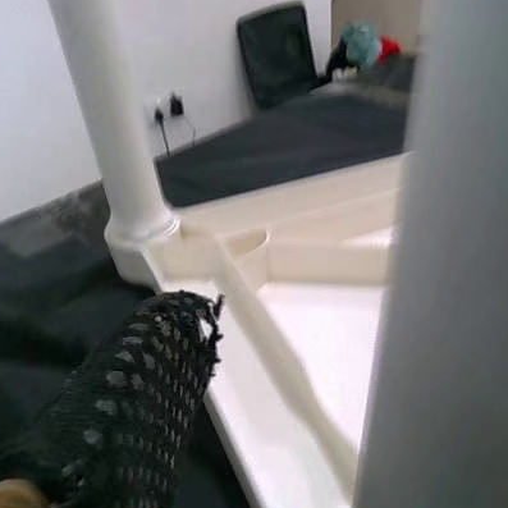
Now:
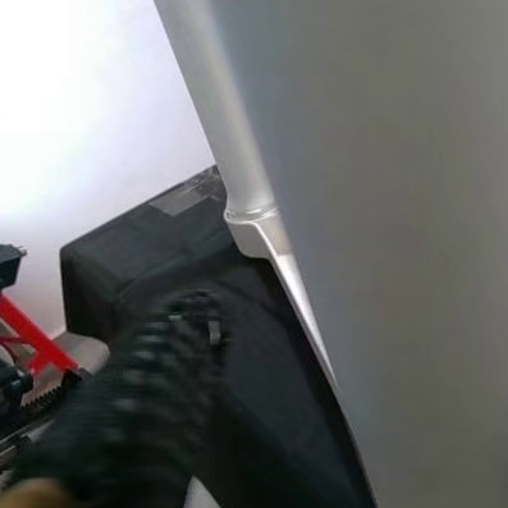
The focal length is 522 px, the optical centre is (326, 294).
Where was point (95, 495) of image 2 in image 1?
on the gripper
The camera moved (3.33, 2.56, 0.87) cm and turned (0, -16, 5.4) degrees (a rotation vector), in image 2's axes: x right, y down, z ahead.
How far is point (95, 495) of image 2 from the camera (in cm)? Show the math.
Match in image 1: it moves with the camera, so can't triangulate
Depth by eye ≈ 6.0 cm
